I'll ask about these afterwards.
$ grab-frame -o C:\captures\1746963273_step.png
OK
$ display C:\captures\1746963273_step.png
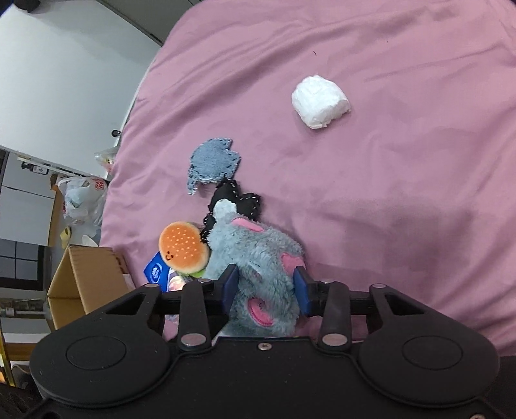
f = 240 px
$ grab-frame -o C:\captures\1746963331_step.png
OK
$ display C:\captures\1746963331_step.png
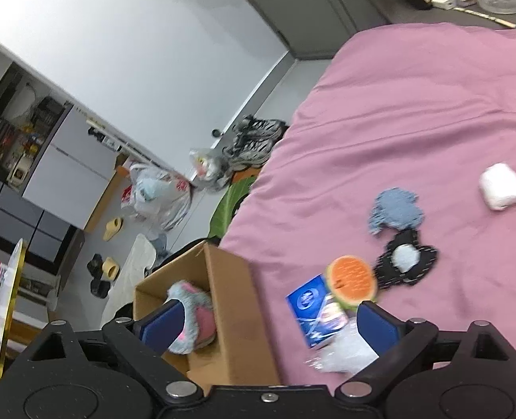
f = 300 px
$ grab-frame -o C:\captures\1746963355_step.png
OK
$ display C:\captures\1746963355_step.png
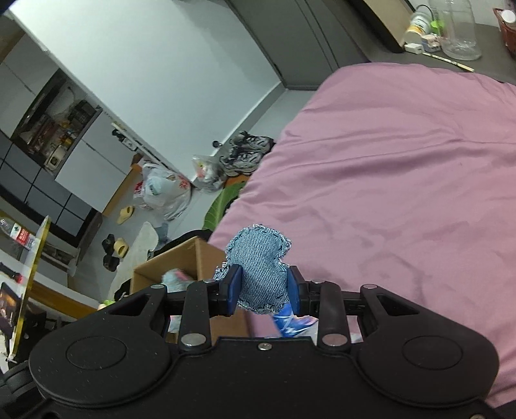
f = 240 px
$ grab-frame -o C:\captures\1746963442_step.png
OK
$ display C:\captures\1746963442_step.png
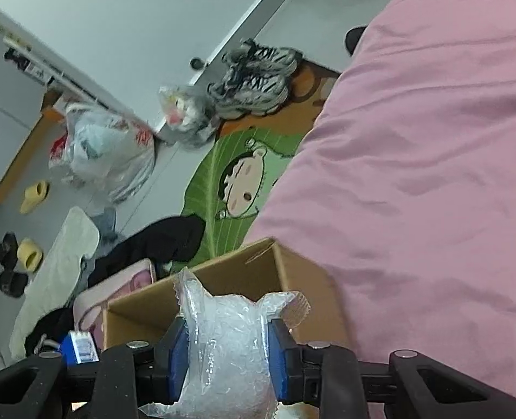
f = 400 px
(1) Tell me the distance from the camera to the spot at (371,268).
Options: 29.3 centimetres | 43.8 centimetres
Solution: 29.3 centimetres
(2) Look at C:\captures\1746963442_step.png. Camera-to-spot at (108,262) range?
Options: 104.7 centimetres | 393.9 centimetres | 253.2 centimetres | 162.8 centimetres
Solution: 104.7 centimetres
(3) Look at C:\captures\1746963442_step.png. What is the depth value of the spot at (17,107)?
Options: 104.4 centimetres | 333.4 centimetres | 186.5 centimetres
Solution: 186.5 centimetres
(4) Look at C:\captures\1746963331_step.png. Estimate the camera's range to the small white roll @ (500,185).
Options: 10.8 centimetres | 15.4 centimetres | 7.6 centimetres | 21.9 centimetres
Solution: 21.9 centimetres
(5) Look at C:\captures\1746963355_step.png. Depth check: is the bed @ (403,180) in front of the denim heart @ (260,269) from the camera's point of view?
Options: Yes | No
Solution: No
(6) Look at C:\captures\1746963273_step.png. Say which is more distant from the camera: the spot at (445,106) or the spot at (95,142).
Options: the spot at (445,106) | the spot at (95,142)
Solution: the spot at (95,142)
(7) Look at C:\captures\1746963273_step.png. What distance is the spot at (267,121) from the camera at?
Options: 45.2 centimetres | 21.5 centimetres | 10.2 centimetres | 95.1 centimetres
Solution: 21.5 centimetres
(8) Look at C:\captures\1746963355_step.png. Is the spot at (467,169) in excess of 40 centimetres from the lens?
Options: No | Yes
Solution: No
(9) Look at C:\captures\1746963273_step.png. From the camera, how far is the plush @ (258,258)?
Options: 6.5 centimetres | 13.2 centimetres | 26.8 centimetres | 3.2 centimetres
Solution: 13.2 centimetres
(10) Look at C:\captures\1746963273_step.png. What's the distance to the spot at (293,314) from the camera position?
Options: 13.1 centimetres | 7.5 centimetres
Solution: 13.1 centimetres
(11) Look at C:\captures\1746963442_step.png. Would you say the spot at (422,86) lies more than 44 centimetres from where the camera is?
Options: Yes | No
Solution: No
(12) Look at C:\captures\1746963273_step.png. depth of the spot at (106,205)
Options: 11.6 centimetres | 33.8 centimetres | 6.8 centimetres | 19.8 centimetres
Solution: 33.8 centimetres
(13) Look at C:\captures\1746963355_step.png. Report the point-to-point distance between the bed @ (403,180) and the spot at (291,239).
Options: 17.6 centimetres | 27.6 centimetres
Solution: 17.6 centimetres
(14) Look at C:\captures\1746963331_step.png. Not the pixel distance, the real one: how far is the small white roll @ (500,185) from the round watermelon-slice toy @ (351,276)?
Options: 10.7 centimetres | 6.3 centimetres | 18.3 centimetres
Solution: 18.3 centimetres
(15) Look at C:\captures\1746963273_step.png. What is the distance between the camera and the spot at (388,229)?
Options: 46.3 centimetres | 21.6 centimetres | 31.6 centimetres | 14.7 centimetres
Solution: 14.7 centimetres
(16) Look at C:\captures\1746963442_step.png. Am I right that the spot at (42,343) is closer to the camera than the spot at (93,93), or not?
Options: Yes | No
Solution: Yes
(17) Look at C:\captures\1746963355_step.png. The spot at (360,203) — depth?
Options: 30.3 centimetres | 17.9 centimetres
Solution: 30.3 centimetres
